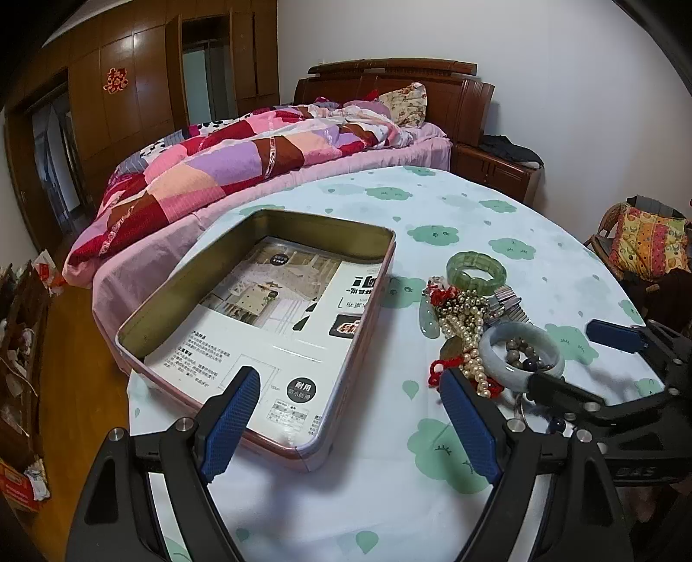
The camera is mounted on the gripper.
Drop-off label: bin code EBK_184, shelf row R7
Okay, the spot at pixel (367, 151) versus the spot at pixel (284, 458): which one's closer to the camera? Tell me briefly.

Pretty sure it's the spot at pixel (284, 458).

Please tell me the depth of the open pink tin at (264, 329) as seen from the camera. In cm, please. Tell me briefly.

Looks like 20.0 cm.

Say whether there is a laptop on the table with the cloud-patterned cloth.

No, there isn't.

The spot at pixel (370, 340) vs the spot at pixel (518, 148), which is nearer the lens? Tell me briefly.

The spot at pixel (370, 340) sits closer.

In this picture, how far from the camera is the patchwork quilt at (242, 147), in cm? Tell me briefly.

80.2 cm or so.

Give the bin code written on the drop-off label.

The bin code is EBK_184.

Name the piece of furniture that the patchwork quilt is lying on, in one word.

Bed

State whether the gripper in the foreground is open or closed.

The gripper is open.

